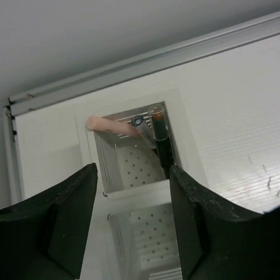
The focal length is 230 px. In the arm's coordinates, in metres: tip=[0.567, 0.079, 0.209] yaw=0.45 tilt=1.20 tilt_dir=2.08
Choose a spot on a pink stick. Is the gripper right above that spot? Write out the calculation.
Pink stick: pixel (109, 125)
Where the gripper would land: (145, 181)
Offset right in the image: about -0.036 m
Offset up in the image: about 0.055 m
Image right, in the arm's axes = (cos(yaw), sin(yaw)) = (cos(0.45), sin(0.45)) = (0.900, 0.435)
Image up, in the arm's axes = (-sin(yaw), cos(yaw)) = (-0.435, 0.900)
Move = offset right * image right + offset up * image up = -0.036 * (0.900, 0.435) + 0.055 * (-0.435, 0.900) = (-0.056, 0.034) m
Goal = tip + move = (0.567, 0.079) + (-0.056, 0.034) = (0.511, 0.113) m
Distance to move = sqrt((-0.056)^2 + 0.034^2) = 0.066 m
Lined up (within 0.02 m)? 0.066 >= 0.02, so no
